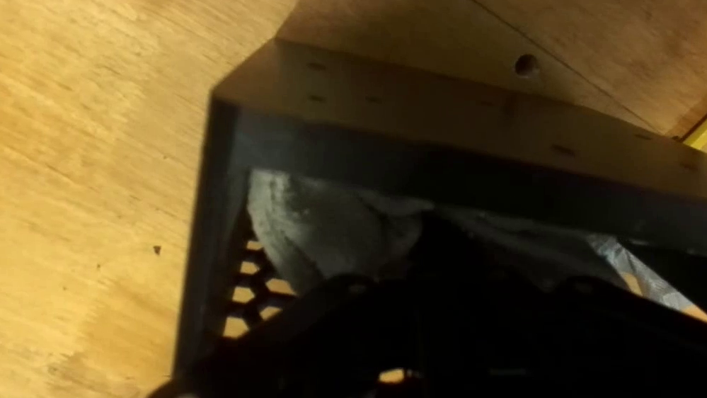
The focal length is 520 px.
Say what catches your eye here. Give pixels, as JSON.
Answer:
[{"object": "honeycomb lattice", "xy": [260, 281]}, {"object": "pale grey cloth", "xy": [336, 224]}]

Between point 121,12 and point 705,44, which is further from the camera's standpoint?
point 705,44

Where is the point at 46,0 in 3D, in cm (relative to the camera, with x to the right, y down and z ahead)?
(-11.7, -7.6, 19.4)

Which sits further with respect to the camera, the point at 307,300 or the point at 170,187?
the point at 170,187

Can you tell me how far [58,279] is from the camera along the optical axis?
0.772ft

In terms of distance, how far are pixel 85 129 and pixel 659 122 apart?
0.805ft

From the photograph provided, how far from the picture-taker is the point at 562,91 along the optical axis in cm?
22.1

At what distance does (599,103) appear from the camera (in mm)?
224

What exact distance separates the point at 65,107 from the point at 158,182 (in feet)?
0.154

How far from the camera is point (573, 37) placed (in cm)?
21.3

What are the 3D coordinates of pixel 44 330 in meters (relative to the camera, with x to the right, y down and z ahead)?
(-0.146, 0.062, 0.244)

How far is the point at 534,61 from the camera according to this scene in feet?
0.708

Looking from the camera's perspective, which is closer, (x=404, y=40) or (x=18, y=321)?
(x=404, y=40)

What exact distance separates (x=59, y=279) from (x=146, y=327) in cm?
4.5

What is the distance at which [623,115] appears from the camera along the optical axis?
0.227 meters

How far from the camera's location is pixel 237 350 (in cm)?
9.9

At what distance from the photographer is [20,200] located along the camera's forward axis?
8.69 inches

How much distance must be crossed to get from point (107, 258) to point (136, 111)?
7.0 cm
